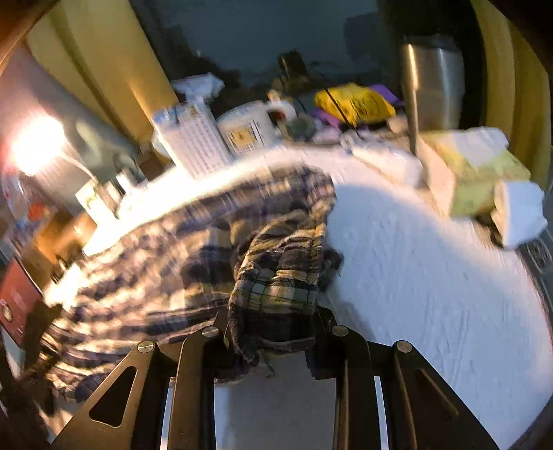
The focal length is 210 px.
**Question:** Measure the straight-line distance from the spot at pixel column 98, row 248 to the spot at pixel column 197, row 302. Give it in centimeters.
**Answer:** About 40.3 cm apart.

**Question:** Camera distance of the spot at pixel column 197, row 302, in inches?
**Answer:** The depth is 6.1 in.

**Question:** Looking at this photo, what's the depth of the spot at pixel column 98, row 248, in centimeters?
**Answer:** 36.7 cm or so.

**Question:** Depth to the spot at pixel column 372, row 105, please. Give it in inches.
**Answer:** I'd estimate 10.4 in.

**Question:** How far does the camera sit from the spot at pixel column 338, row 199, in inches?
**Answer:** The camera is 8.7 in from the spot at pixel column 338, row 199.

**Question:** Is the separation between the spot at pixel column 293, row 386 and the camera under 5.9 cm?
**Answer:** no

